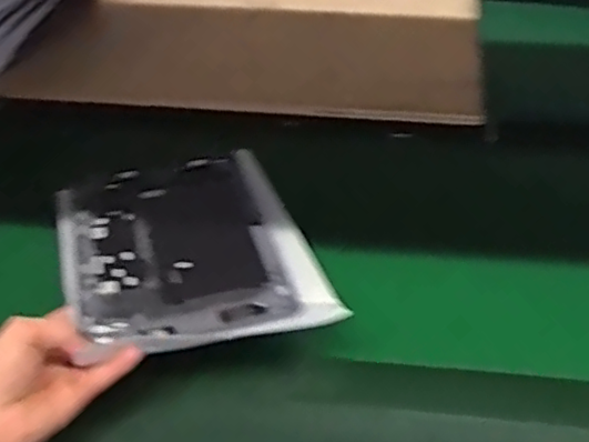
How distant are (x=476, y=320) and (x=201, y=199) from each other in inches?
10.81

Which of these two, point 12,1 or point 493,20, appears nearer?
point 12,1

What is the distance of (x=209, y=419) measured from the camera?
54.8 centimetres

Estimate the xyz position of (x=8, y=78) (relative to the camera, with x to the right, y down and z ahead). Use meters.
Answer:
(-0.319, -0.159, 0.790)

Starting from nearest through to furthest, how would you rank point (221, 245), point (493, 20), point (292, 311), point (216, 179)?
point (292, 311)
point (221, 245)
point (216, 179)
point (493, 20)

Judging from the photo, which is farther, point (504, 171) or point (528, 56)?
point (528, 56)

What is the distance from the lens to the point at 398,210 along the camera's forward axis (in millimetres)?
763

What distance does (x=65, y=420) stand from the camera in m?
0.488

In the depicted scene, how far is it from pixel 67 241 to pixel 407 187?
1.170 feet

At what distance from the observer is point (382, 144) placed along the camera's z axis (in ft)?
2.501

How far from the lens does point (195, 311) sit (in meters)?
0.547

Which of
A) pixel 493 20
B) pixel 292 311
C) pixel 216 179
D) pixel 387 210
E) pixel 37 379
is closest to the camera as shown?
pixel 37 379

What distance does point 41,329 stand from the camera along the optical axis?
1.578ft

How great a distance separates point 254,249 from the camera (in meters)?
0.603

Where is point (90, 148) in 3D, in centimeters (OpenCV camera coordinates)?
(-21.3, -7.6, 73.7)

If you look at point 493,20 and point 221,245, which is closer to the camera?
point 221,245

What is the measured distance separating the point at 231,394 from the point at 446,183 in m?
0.342

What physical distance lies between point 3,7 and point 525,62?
0.644m

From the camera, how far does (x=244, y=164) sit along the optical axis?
723mm

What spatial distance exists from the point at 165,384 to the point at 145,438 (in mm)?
43

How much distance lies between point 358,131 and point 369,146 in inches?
0.78

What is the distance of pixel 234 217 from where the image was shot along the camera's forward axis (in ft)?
2.095

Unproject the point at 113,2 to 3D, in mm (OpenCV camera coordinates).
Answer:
(-225, -272, 880)
